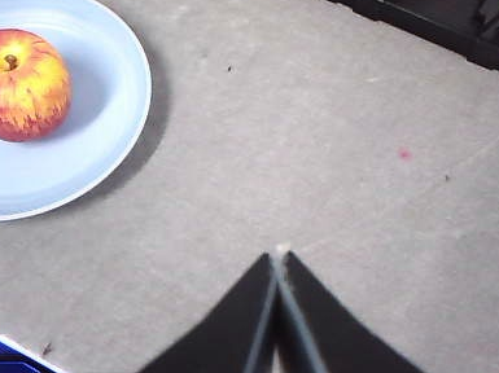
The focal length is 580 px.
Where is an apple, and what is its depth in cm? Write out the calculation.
Location: (12, 75)
Endpoints: (12, 29), (12, 140)
Size in the image = 140 − 29 = 111 px
Real size ≈ 7.5 cm
Depth = focal length × real size / size in the image = 580 × 7.5 / 111 = 39.2 cm
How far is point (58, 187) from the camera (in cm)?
42.3
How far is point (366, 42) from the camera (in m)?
0.51
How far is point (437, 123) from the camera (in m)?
0.48
